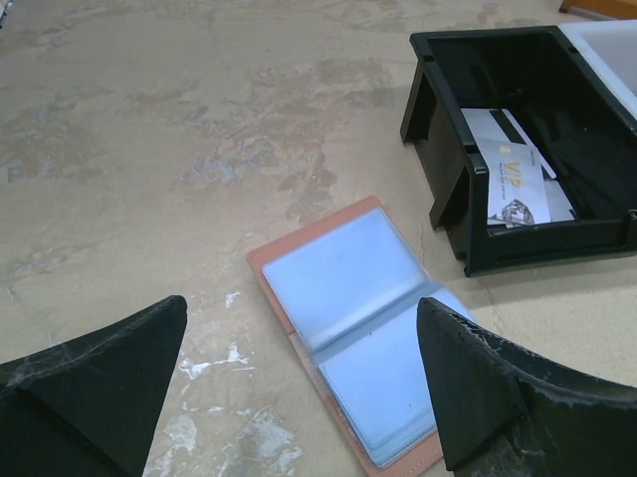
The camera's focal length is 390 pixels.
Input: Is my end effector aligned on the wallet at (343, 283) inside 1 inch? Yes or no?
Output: No.
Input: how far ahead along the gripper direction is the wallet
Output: Roughly 2.6 inches.
